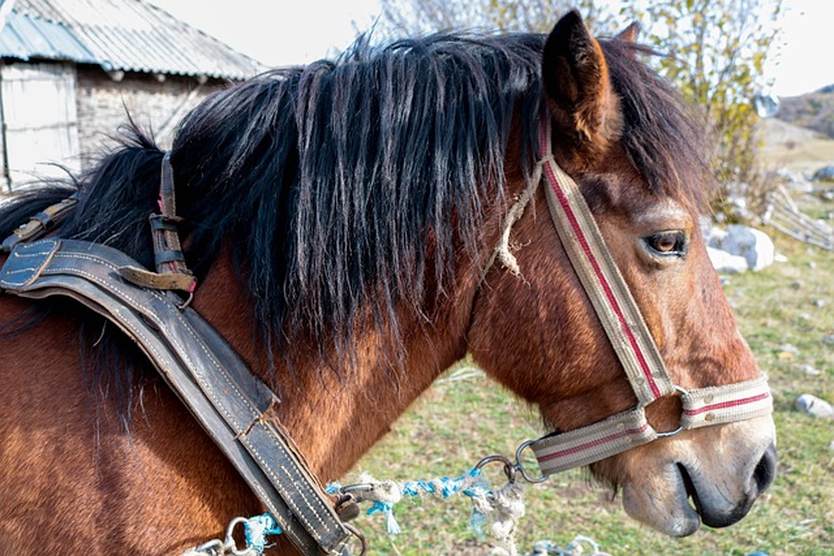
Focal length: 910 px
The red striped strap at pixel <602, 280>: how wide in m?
0.043
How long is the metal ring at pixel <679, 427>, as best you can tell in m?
0.065
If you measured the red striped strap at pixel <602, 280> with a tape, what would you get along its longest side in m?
0.367
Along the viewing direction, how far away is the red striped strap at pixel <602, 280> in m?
1.107
